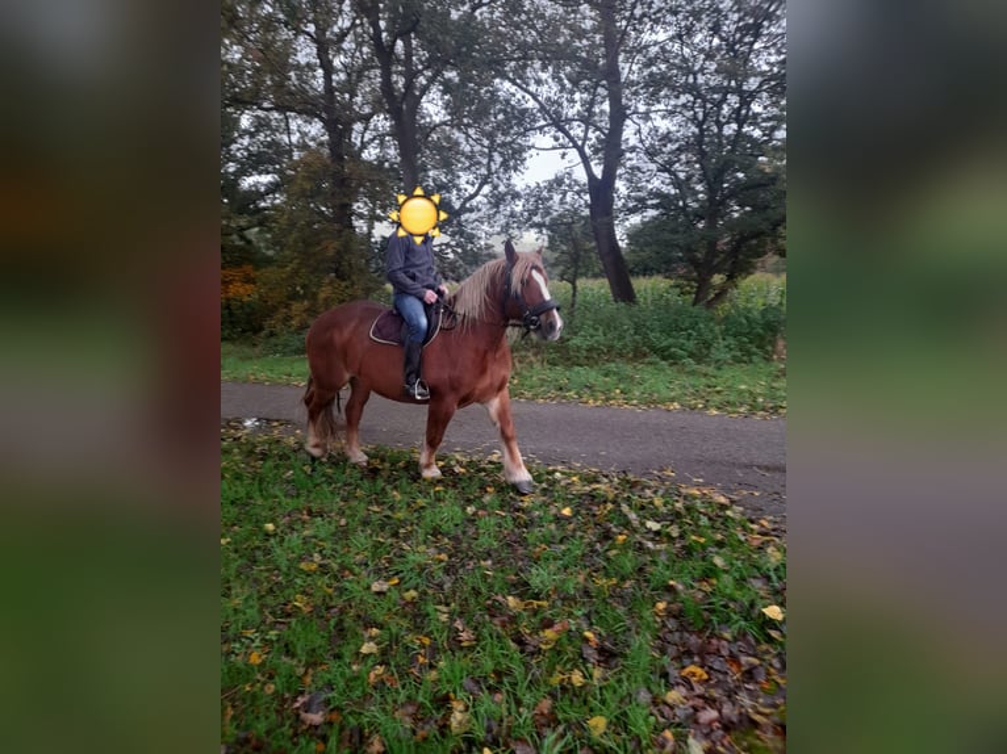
What would the black boot @ [413, 372] measure tip to tip? (in metres) A rough figure will do. Answer in JSON. Answer: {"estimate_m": 0.5}
Would you say the black boot @ [413, 372] is wider than 0.2 metres? Answer in JSON. Answer: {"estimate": false}
Let me check the distance from the horse @ [443, 360] to the black boot @ [413, 372]. (in metres) A rough figure will do. Answer in JSON. Answer: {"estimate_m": 0.3}
